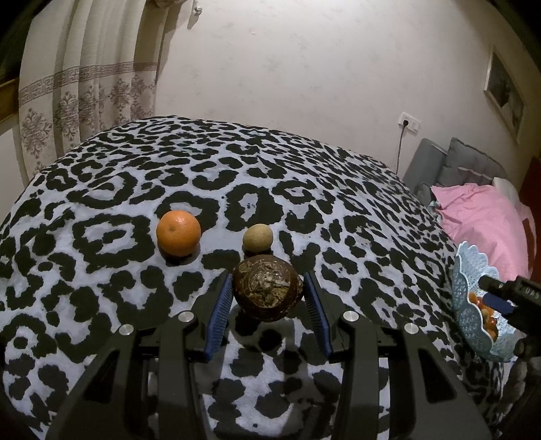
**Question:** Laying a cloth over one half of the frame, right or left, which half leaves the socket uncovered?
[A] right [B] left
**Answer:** [B] left

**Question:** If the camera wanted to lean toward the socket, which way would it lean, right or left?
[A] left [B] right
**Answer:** [B] right

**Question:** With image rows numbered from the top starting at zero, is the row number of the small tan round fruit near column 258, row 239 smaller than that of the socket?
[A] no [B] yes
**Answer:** [A] no

